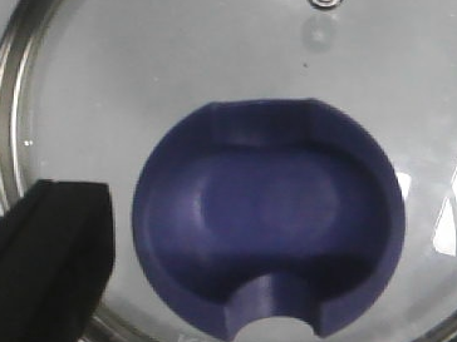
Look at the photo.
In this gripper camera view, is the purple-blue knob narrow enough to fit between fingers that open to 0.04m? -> no
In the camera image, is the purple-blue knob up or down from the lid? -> down
